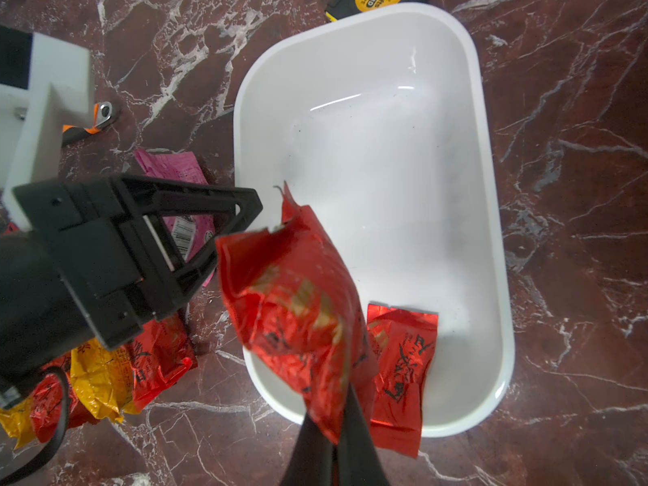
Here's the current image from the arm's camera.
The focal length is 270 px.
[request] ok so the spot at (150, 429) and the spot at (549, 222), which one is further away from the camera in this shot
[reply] the spot at (150, 429)
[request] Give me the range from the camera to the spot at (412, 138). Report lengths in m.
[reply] 0.226 m
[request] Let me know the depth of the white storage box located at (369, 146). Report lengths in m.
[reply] 0.236 m
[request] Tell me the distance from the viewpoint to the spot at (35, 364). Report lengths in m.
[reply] 0.119 m
